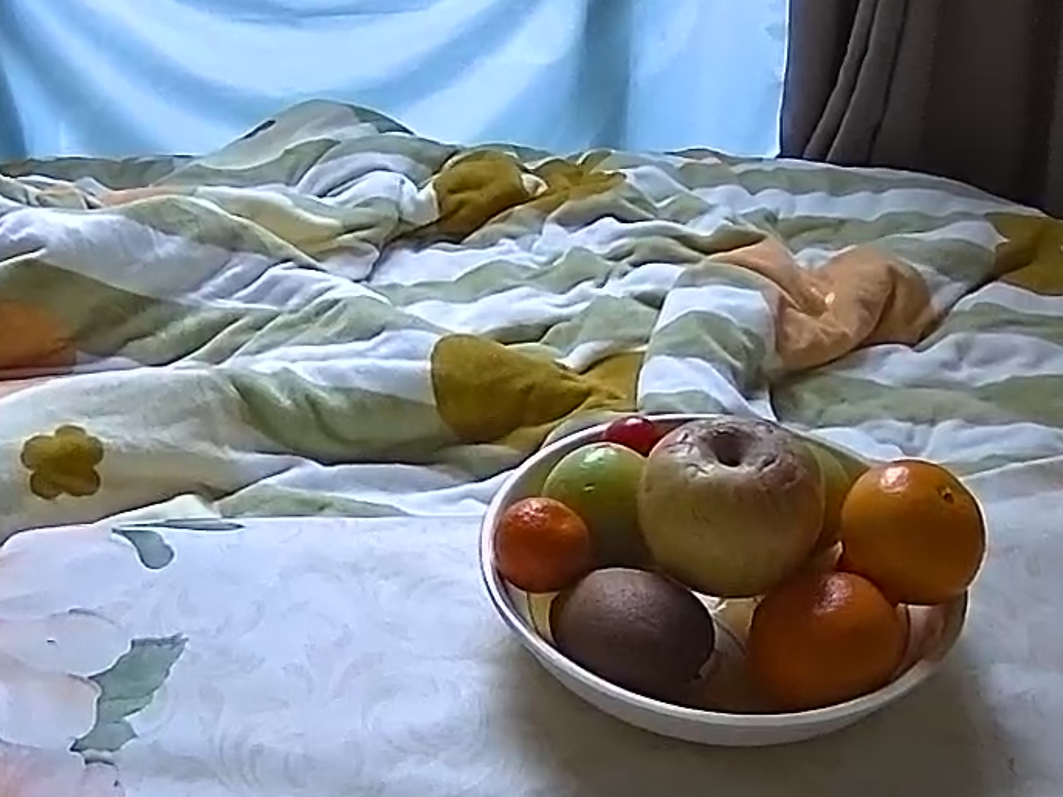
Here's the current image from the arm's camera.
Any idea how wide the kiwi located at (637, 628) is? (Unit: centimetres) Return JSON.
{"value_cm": 6}
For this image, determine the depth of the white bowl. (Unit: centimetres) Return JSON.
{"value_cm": 43}
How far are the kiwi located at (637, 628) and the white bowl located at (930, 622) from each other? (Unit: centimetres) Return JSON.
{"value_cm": 12}
